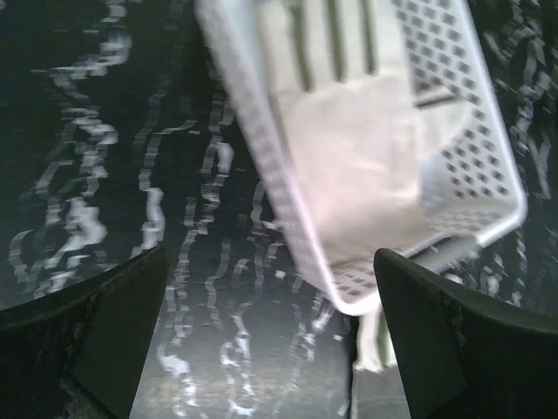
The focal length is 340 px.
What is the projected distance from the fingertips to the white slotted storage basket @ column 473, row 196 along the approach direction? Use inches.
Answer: 6.1 in
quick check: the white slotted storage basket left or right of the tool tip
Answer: right
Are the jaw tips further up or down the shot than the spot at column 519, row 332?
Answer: up
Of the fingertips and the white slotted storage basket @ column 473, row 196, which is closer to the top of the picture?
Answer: the white slotted storage basket @ column 473, row 196
